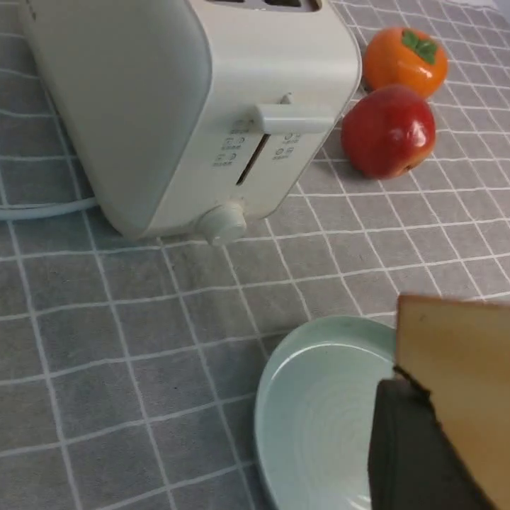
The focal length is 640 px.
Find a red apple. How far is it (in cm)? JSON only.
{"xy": [387, 131], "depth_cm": 53.3}
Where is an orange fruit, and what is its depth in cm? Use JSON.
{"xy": [405, 59], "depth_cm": 61.5}
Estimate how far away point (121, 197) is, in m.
0.392
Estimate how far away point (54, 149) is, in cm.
44.1
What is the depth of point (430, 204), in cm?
62.2
